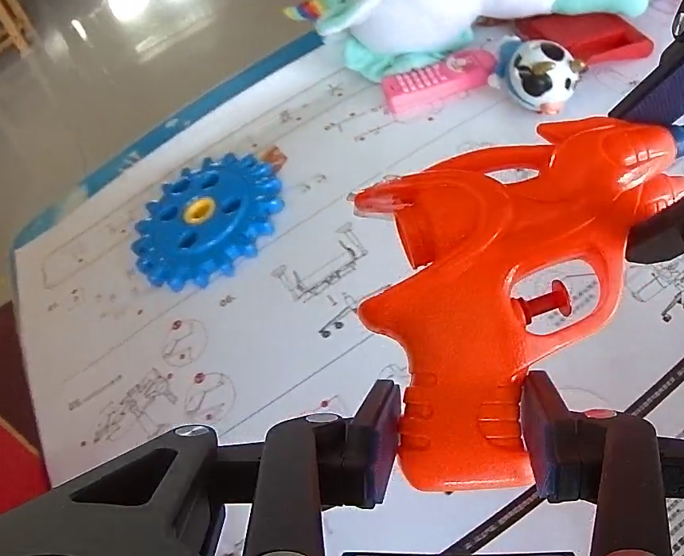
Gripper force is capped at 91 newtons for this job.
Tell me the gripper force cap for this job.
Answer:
The gripper force is capped at 91 newtons.
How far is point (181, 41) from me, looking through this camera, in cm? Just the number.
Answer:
171.6
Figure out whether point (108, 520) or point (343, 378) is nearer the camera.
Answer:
point (108, 520)
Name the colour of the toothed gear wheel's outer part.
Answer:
Blue.
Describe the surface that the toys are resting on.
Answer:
They are on a table covered by a large white sheet printed with assembly-style diagrams.
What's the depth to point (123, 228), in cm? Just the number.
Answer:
46.7
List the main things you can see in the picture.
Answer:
There's an orange toy water pistol held in black gripper jaws, a blue gear, a pink toy phone, a small black and white cow-like toy, a red object, part of a white and teal plush toy, and a large printed sheet.
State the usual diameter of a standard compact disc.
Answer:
A standard compact disc is 12 centimetres across.
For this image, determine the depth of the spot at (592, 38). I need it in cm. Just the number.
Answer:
40.9
